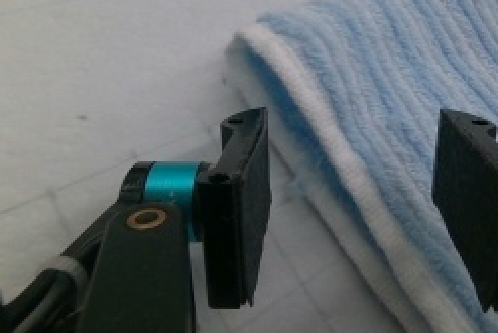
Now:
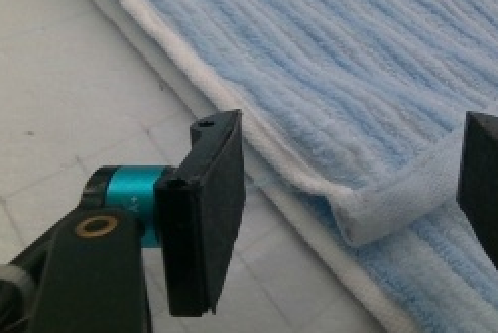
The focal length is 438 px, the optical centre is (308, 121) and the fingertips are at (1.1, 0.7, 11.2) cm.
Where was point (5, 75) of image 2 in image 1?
[56, 45]
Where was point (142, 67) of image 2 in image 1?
[205, 56]
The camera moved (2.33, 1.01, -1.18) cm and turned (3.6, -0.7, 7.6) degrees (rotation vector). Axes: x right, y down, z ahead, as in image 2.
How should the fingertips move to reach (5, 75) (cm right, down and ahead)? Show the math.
Same point in image 1: (56, 45)
Lens distortion: small
Without the rotation = (56, 45) rotated by (-3.6, 0.7, -7.6) degrees = (59, 106)
Shift in x = 59 - 5 = 54 px
Pixels from centre = 59 - 308 = -249 px
Depth = (focal length * move right - pixels from centre * move ahead) / shift = (438 * 2.33 - (-249) * (-1.18)) / 54 = (1020.54 - 293.82) / 54 = 726.72 / 54 = 13.5 cm
Right of the camera = (x - centre x) * depth / focal length = (5 - 308) * 13.5 / 438 = -9.3 cm
Down from the camera = (y - centre y) * depth / focal length = (75 - 121) * 13.5 / 438 = -1.4 cm
From the fingertips = (right, down, depth) - fingertips = (-9.3, -1.4, 13.5) - (1.1, 0.7, 11.2) = (-10.4, -2.1, 2.3) cm
Between the fingers? no
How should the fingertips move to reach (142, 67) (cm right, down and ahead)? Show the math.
Same point in image 1: (205, 56)
Lens distortion: small
Without the rotation = (205, 56) rotated by (-3.6, 0.7, -7.6) degrees = (205, 98)
Shift in x = 205 - 142 = 63 px
Pixels from centre = 205 - 308 = -103 px
Depth = (focal length * move right - pixels from centre * move ahead) / shift = (438 * 2.33 - (-103) * (-1.18)) / 63 = (1020.54 - 121.54) / 63 = 899 / 63 = 14.3 cm
Right of the camera = (x - centre x) * depth / focal length = (142 - 308) * 14.3 / 438 = -5.4 cm
Down from the camera = (y - centre y) * depth / focal length = (67 - 121) * 14.3 / 438 = -1.8 cm
From the fingertips = (right, down, depth) - fingertips = (-5.4, -1.8, 14.3) - (1.1, 0.7, 11.2) = (-6.5, -2.5, 3.1) cm
Between the fingers? no
